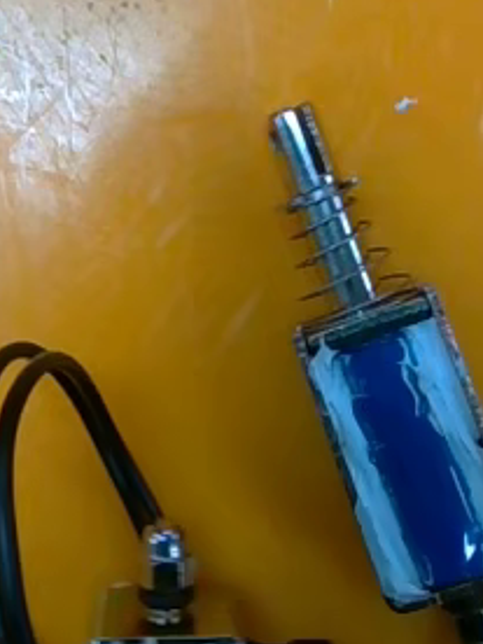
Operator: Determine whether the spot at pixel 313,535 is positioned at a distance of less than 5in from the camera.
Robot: Yep.
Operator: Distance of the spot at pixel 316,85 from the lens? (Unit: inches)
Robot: Around 4.1in.
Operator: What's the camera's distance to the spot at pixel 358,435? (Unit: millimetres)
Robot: Around 92mm.
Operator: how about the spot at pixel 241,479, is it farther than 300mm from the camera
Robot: Nope.
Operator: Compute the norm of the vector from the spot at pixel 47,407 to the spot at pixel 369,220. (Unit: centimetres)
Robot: Around 4.3cm.
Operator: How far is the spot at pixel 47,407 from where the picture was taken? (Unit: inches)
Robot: Around 4.2in.
